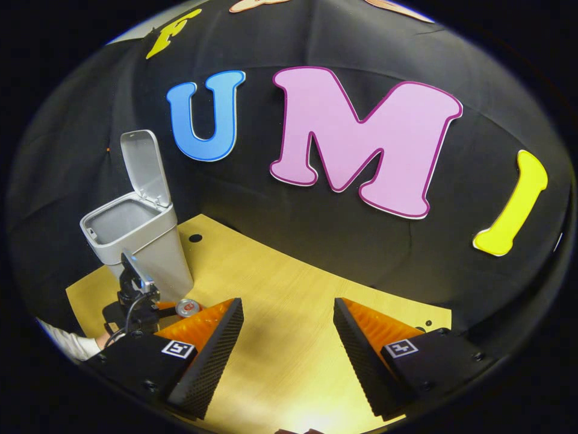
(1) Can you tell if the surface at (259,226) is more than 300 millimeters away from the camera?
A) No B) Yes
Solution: B
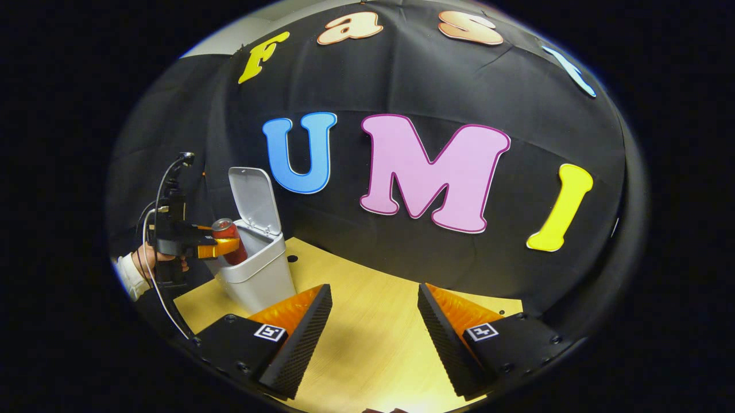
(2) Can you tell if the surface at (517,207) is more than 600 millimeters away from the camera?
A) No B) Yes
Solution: A
